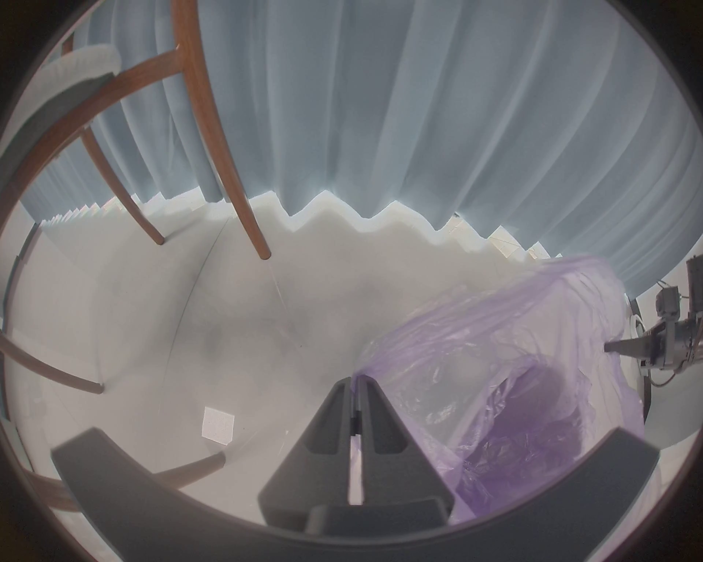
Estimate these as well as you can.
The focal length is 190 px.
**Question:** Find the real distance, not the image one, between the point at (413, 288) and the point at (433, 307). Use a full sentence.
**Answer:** The direct distance between the point at (413, 288) and the point at (433, 307) works out to 5.9 cm.

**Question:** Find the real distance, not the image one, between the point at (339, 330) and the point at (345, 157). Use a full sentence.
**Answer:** The direct distance between the point at (339, 330) and the point at (345, 157) works out to 35.6 cm.

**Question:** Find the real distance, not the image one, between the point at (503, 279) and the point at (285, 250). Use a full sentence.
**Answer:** The direct distance between the point at (503, 279) and the point at (285, 250) works out to 59.2 cm.

